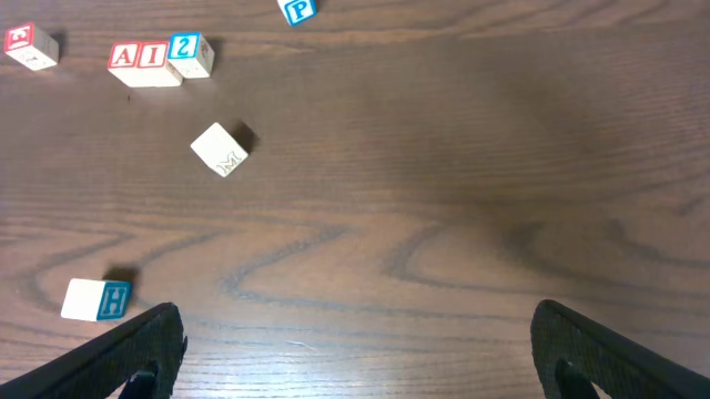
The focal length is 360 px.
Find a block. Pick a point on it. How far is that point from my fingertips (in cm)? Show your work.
Where the fingertips would meet: at (350, 330), depth ≈ 9.5 cm
Block: at (97, 297), depth ≈ 28.2 cm
Forward = object depth − fingertip depth = 28.2 − 9.5 = 18.7 cm
Right of the fingertips ≈ -20.1 cm
Down from the fingertips ≈ 4.4 cm
Distance = √(forward² + right² + down²) = √(18.7² + (-20.1)² + 4.4²) = 27.8 cm
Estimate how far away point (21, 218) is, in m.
0.342
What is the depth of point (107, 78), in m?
0.376
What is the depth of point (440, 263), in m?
0.287
